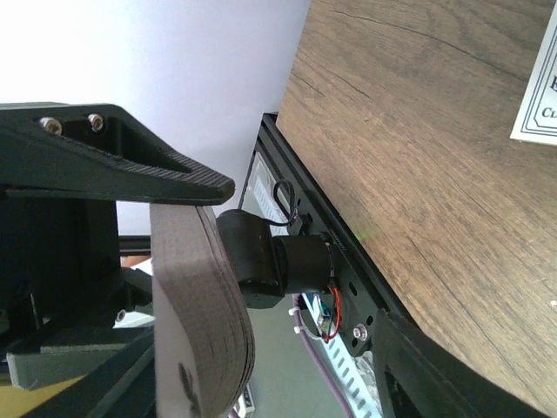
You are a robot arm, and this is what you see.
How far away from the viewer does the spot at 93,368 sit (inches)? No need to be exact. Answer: Depth: 5 inches.
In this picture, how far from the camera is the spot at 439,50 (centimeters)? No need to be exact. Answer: 26 centimeters.
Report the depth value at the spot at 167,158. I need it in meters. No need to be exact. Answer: 0.13 meters, roughly.
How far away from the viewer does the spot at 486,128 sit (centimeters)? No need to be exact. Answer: 22 centimeters, roughly.
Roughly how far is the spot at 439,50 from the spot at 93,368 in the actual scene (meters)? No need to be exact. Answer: My estimate is 0.29 meters.
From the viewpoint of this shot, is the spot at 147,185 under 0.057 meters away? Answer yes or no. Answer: no
